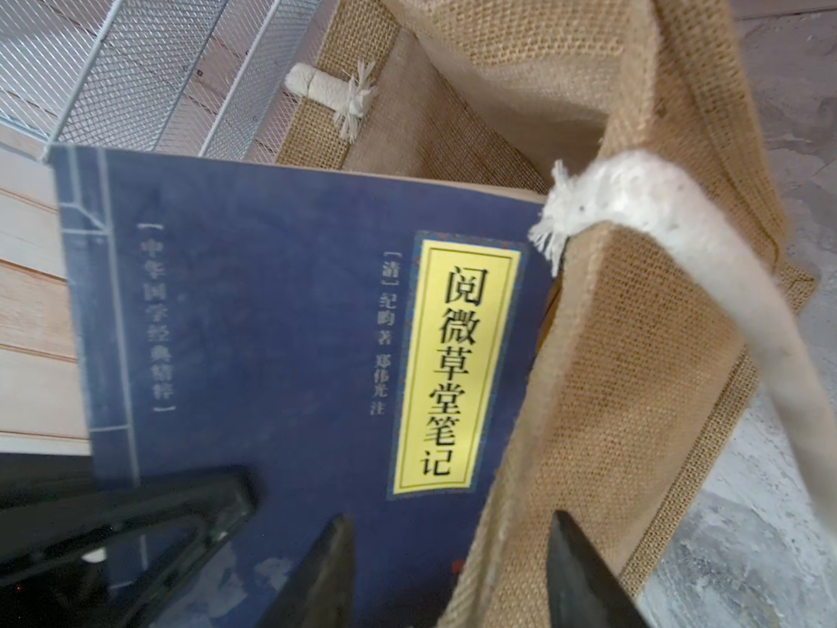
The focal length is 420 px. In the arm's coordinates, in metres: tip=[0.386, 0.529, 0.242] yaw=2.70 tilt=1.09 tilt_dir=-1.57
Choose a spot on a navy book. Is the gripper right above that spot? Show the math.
Navy book: pixel (267, 317)
Going straight down, the gripper lands at: (695, 532)
Offset right in the image ≈ -0.037 m
Offset up in the image ≈ 0.048 m
Image right, in the arm's axes = (cos(yaw), sin(yaw)) = (cos(2.70), sin(2.70)) = (-0.904, 0.427)
Image up, in the arm's axes = (-sin(yaw), cos(yaw)) = (-0.427, -0.904)
Move = offset right × image right + offset up × image up = -0.037 × (-0.904, 0.427) + 0.048 × (-0.427, -0.904) = (0.013, -0.059) m
Goal = tip + move = (0.386, 0.529) + (0.013, -0.059) = (0.399, 0.470) m
Distance to move = √(0.013² + (-0.059)²) = 0.060 m
Lined up (within 0.02 m)? 0.060 ≥ 0.02, so no
